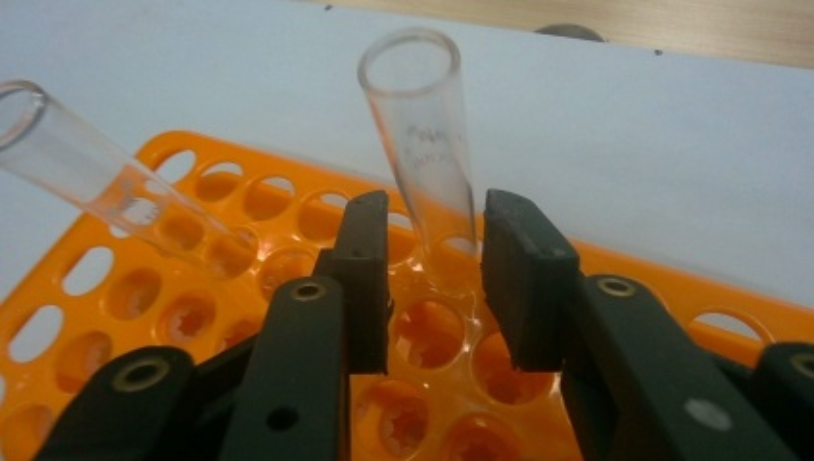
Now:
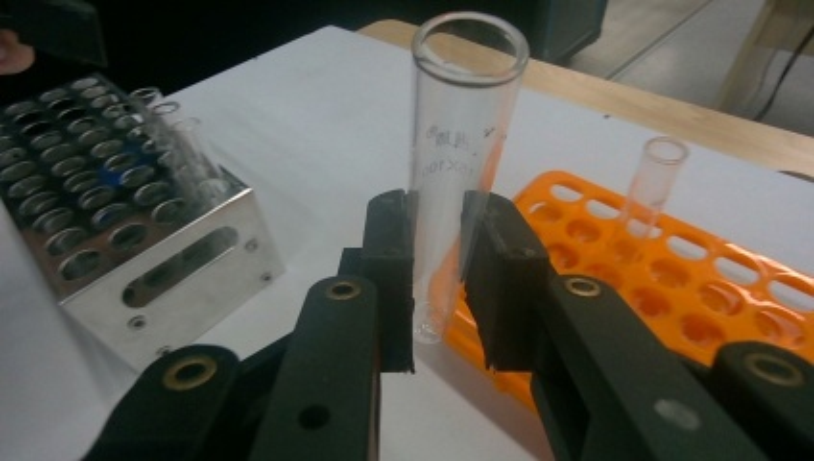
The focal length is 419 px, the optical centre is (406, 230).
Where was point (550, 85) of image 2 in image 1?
out of view
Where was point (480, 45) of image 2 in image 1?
moved
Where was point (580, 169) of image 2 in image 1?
[288, 99]
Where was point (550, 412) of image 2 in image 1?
on the gripper
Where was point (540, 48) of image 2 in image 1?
out of view
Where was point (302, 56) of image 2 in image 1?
out of view
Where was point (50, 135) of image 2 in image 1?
out of view
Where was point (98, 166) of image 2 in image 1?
out of view
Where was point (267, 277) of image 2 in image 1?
out of view
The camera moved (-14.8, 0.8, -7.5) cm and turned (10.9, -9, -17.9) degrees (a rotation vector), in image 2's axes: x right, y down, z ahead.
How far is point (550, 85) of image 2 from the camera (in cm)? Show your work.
In image 1: out of view, so can't triangulate
Depth by eye ≈ 46.4 cm
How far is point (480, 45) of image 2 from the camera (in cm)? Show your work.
In image 1: it moved, so can't triangulate
Depth by eye ≈ 6.8 cm
